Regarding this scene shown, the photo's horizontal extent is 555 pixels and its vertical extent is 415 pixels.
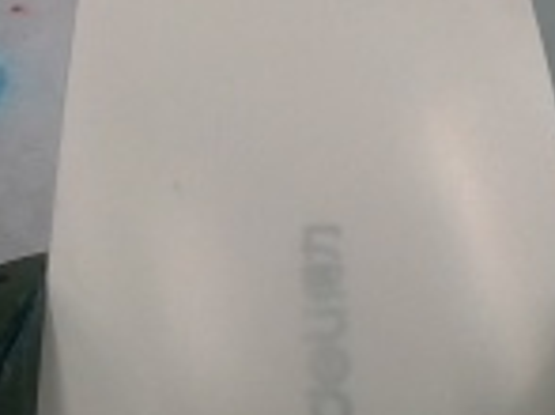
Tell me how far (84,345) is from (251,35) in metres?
0.040

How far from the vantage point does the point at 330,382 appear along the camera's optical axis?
0.271ft

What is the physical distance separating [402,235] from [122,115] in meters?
0.034

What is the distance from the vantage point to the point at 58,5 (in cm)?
24.0

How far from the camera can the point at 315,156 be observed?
91 mm

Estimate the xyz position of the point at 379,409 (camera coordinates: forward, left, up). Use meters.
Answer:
(0.082, -0.010, -0.021)

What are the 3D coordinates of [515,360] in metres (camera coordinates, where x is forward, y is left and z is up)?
(0.085, -0.025, -0.016)

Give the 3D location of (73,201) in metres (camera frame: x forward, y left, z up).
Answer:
(0.089, 0.022, 0.001)

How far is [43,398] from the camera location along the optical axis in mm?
84

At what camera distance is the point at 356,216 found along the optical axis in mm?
89

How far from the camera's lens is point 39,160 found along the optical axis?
0.207m

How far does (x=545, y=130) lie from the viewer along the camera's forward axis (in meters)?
0.096

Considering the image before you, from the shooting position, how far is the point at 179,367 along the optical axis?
82 mm

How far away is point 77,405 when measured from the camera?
8.3cm

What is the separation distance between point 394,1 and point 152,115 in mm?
32

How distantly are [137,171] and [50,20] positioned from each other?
6.32 inches

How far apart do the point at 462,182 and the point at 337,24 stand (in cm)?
2.4
